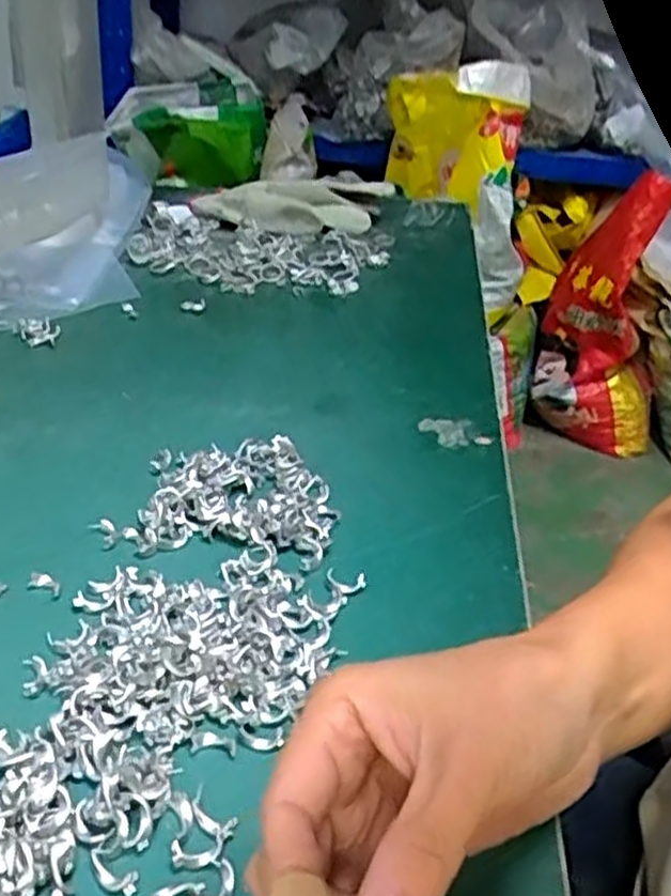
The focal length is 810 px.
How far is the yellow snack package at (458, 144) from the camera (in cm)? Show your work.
Edge pixels: (474, 62), (474, 210)
Real size: about 29.4 cm
Size in the image = 210 - 62 = 148 px
Distance = focal length * real size / size in the image = 810 * 29.4 / 148 = 160.9 cm
